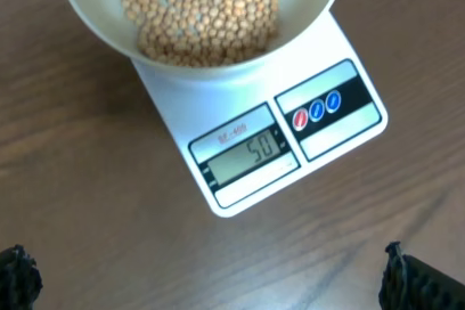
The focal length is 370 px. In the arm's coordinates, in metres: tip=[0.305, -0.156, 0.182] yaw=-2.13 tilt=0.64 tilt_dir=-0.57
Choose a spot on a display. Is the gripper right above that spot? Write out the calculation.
Display: at (249, 154)
Going straight down, the gripper lands at: (209, 234)
Offset right in the picture ≈ 0.028 m
Offset up in the picture ≈ 0.059 m
Picture right, in the arm's axes = (cos(yaw), sin(yaw)) = (cos(-2.13), sin(-2.13)) = (-0.531, -0.848)
Picture up, in the arm's axes = (-sin(yaw), cos(yaw)) = (0.848, -0.531)
Move = offset right × picture right + offset up × picture up = 0.028 × (-0.531, -0.848) + 0.059 × (0.848, -0.531) = (0.035, -0.055) m
New position = tip + move = (0.305, -0.156) + (0.035, -0.055) = (0.340, -0.211) m
Distance to move = √(0.035² + (-0.055)²) = 0.065 m
Lined up (within 0.02 m)? 0.065 ≥ 0.02, so no
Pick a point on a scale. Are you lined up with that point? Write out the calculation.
Scale: at (261, 127)
Going straight down, the gripper lands at: (209, 234)
Offset right in the picture ≈ 0.037 m
Offset up in the picture ≈ 0.079 m
Picture right, in the arm's axes = (cos(yaw), sin(yaw)) = (cos(-2.13), sin(-2.13)) = (-0.531, -0.848)
Picture up, in the arm's axes = (-sin(yaw), cos(yaw)) = (0.848, -0.531)
Move = offset right × picture right + offset up × picture up = 0.037 × (-0.531, -0.848) + 0.079 × (0.848, -0.531) = (0.047, -0.073) m
New position = tip + move = (0.305, -0.156) + (0.047, -0.073) = (0.352, -0.229) m
Distance to move = √(0.047² + (-0.073)²) = 0.087 m
Lined up (within 0.02 m)? 0.087 ≥ 0.02, so no
